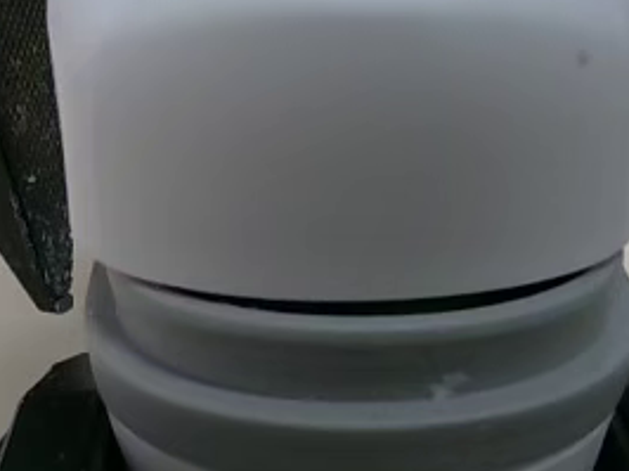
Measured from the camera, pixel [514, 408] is 6.1 cm away.
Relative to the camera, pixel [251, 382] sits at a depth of 6.1 cm.
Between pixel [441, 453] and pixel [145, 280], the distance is 2.3 cm.
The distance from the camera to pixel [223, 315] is 6.0 cm.
